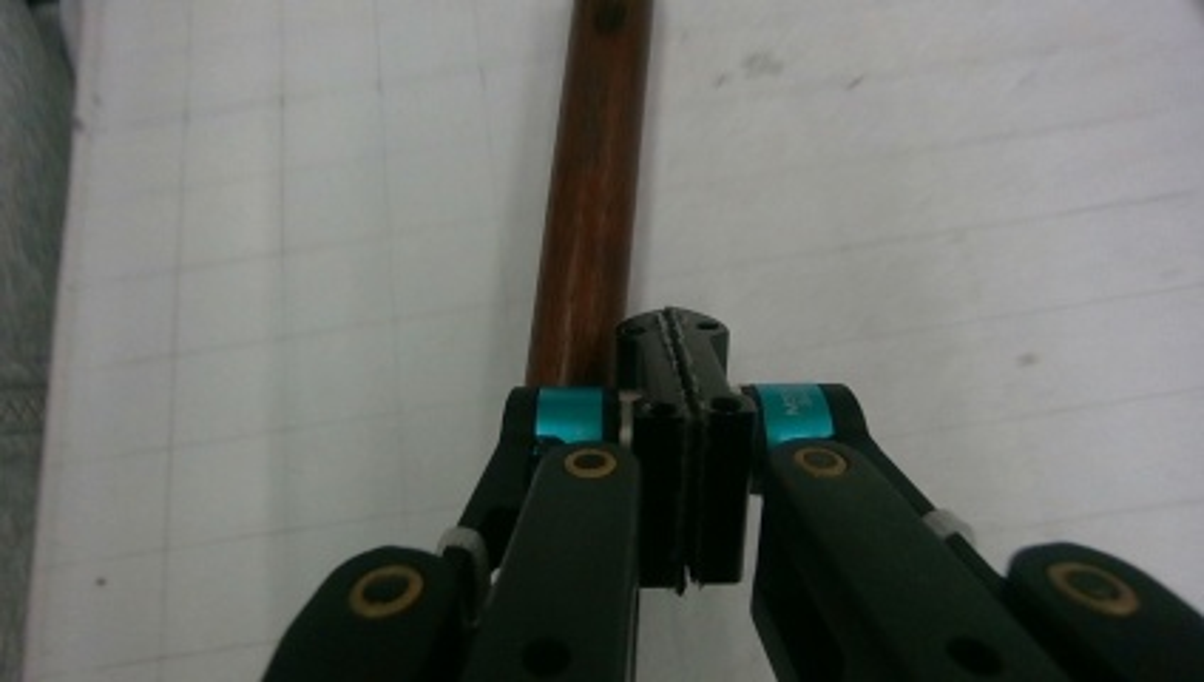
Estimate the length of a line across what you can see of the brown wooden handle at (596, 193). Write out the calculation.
Actual span ≈ 1.6 cm
Endpoints: (552, 188), (634, 199)
Span in pixels = √((634 − 552)² + (199 − 188)²) = 83 px
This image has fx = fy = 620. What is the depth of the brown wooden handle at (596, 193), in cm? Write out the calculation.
Distance from the camera = focal length × actual span ÷ span in pixels = 620 × 1.6 ÷ 83 = 12.0 cm
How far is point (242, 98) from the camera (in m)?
0.15
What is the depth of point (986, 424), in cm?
11.6
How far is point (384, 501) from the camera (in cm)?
12.0
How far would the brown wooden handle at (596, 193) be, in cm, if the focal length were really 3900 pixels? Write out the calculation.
Distance from the camera = focal length × actual span ÷ span in pixels = 3900 × 1.6 ÷ 83 = 75.2 cm
